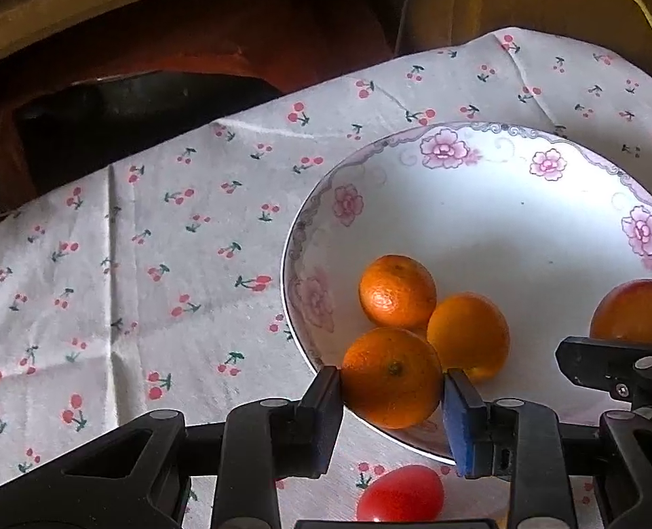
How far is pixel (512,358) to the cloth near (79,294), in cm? Best guess: 21.4 cm.
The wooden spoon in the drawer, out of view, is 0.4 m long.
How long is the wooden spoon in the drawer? 0.4 m
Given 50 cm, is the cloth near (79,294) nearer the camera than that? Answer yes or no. yes
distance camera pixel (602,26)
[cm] Its depth is about 32.1 cm.
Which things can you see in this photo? I can see orange citrus fruits and another reddish-orange fruit in a floral white dish, a small red fruit beside it, a patterned cloth and a black gripper.
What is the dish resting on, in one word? Tablecloth
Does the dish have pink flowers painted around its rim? Yes, there are pink flowers around its rim.
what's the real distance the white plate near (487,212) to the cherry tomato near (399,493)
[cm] Around 14.7 cm.
